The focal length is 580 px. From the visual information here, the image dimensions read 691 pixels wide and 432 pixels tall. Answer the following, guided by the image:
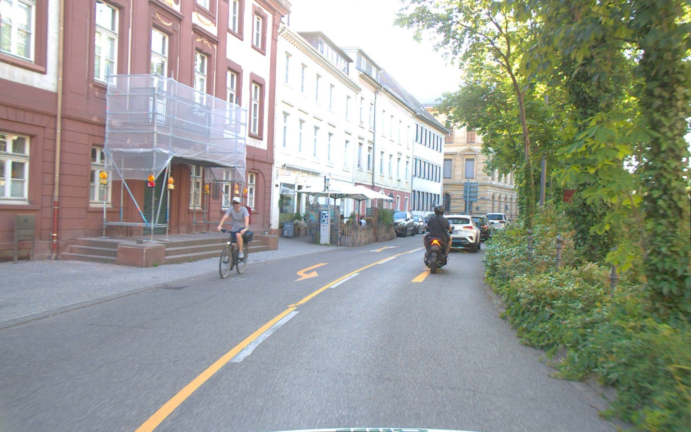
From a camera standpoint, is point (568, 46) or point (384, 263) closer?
point (568, 46)

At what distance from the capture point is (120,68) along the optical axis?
689 inches

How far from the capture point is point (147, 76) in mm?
16142

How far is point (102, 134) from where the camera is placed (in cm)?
1654

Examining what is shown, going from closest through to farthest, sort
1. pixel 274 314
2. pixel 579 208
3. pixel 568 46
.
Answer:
pixel 568 46, pixel 274 314, pixel 579 208

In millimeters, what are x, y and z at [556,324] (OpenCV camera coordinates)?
(2443, 1267, 6897)

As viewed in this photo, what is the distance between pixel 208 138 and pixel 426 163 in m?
47.5

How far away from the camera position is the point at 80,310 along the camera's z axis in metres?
9.05

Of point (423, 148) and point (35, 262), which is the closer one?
point (35, 262)

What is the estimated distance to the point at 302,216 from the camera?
32.4 m

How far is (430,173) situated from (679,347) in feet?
209

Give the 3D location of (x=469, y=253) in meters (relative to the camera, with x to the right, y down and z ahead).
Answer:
(4.47, 1.49, 21.91)

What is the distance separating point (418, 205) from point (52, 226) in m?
51.0

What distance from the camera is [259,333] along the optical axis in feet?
23.8

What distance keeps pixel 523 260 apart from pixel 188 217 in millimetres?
13039

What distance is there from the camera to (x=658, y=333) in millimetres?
4714

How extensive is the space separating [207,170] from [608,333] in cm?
1861

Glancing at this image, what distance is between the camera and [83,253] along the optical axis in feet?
50.7

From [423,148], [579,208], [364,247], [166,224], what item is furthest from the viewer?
[423,148]

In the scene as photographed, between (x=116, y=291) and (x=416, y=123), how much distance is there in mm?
53130

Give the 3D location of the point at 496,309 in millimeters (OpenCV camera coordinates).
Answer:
(2351, 1493, 9416)

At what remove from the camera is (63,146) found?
50.2ft
